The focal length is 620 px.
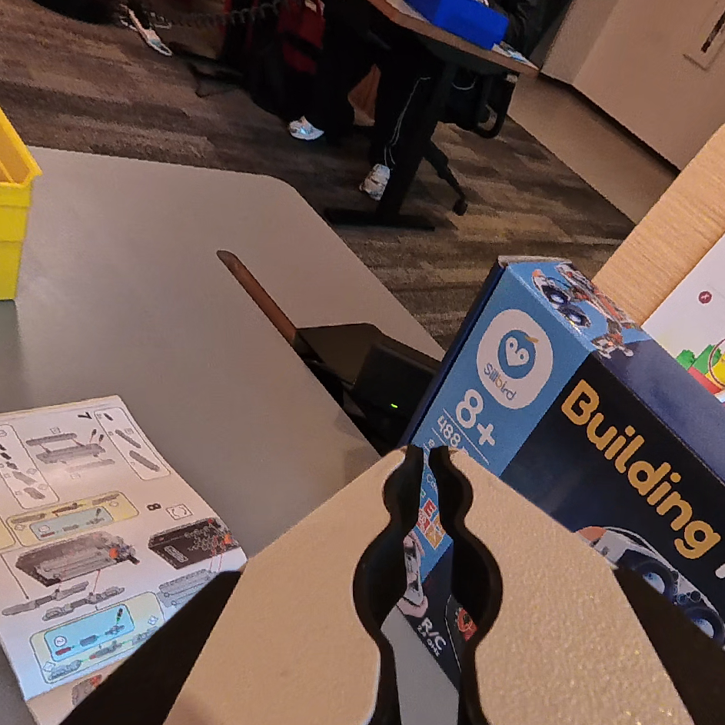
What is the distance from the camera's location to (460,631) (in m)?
0.341

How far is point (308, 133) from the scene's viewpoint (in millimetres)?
3026

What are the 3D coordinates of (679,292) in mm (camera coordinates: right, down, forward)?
(182, -36, 350)

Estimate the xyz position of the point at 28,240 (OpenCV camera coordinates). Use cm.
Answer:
(-25.5, -8.1, 56.0)

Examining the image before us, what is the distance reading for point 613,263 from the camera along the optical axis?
1.222ft

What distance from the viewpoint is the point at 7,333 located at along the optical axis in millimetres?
469

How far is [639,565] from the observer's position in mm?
246

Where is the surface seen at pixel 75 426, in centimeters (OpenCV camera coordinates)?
(-17.8, 4.9, 42.1)

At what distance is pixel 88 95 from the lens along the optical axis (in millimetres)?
2559

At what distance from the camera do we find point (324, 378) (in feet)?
1.880

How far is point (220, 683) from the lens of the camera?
72 millimetres

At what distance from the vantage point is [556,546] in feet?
0.304
